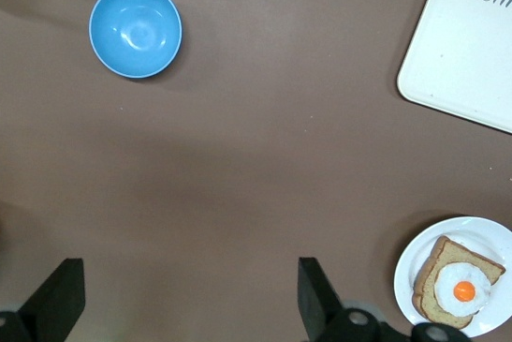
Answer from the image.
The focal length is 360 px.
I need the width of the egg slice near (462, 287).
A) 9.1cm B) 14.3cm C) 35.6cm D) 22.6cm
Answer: A)
